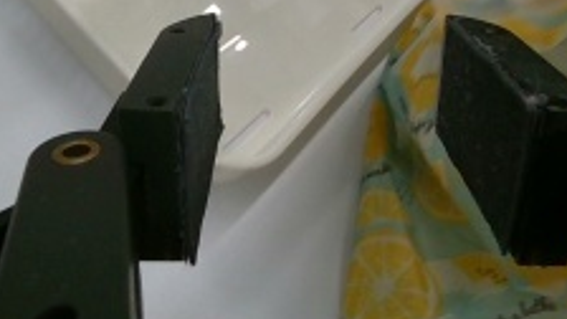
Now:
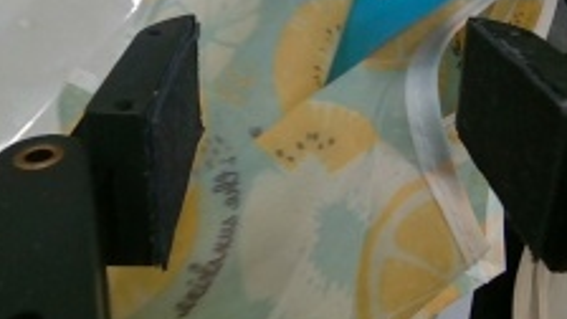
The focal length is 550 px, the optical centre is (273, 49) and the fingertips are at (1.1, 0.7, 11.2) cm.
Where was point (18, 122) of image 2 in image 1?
[254, 5]
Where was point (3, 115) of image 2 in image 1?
out of view
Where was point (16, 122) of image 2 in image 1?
[252, 4]
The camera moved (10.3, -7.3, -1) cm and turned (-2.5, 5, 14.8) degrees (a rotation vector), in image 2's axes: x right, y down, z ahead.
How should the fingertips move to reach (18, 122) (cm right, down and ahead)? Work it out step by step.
In image 1: (254, 5)
Lens distortion: small
Without the rotation = (254, 5) rotated by (2.5, -5, -14.8) degrees = (192, -7)
Parallax in x = 192 - 18 = 174 px
Pixels from centre = 192 - 273 = -81 px
Depth = (focal length · move right - pixels from centre · move ahead) / parallax = (550 · 10.3 - (-81) · (-1)) / 174 = (5665 - 81) / 174 = 5584 / 174 = 32.1 cm
Right of the camera = (x - centre x) · depth / focal length = (18 - 273) · 32.1 / 550 = -14.9 cm
Down from the camera = (y - centre y) · depth / focal length = (122 - 49) · 32.1 / 550 = 4.3 cm
Offset = (right, down, depth) - fingertips = (-14.9, 4.3, 32.1) - (1.1, 0.7, 11.2) = (-16.0, 3.6, 20.9) cm
Is that point where the fingertips would close? no
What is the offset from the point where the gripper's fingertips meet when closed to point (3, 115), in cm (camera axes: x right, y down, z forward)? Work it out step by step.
In image 1: out of view, so can't triangulate
Estimated depth ≈ 31.4 cm
Right of the camera = (x - centre x) · depth / focal length = (3 - 273) · 31.4 / 550 = -15.4 cm
Down from the camera = (y - centre y) · depth / focal length = (115 - 49) · 31.4 / 550 = 3.8 cm
Offset = (right, down, depth) - fingertips = (-15.4, 3.8, 31.4) - (1.1, 0.7, 11.2) = (-16.5, 3.1, 20.2) cm
Is that point where the fingertips would close? no
